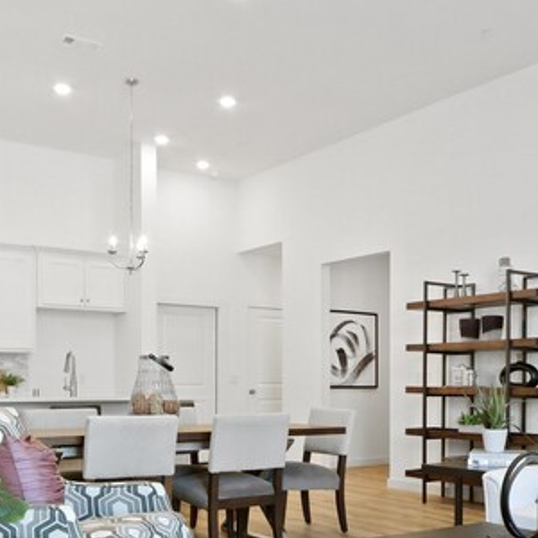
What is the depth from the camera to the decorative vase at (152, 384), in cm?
465.6
